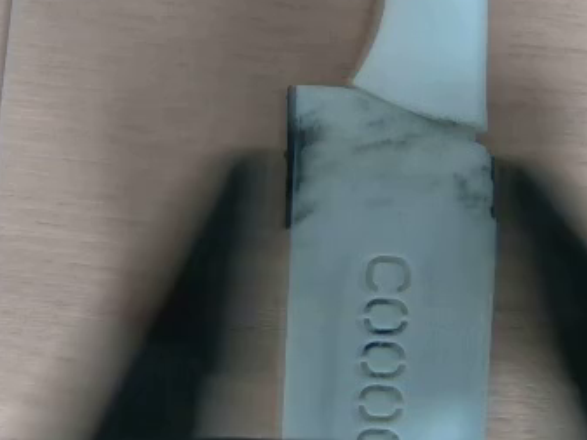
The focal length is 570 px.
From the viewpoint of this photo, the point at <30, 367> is 138 millimetres away.
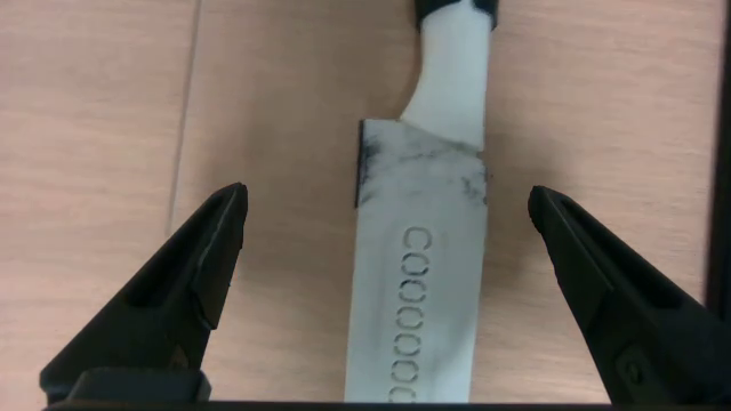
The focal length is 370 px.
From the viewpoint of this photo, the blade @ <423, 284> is 124 millimetres away.
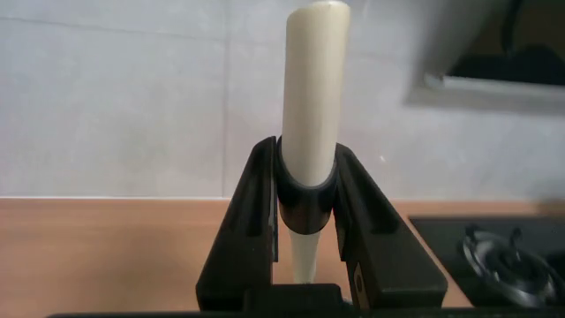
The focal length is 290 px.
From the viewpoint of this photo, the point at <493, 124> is 768 millimetres away.
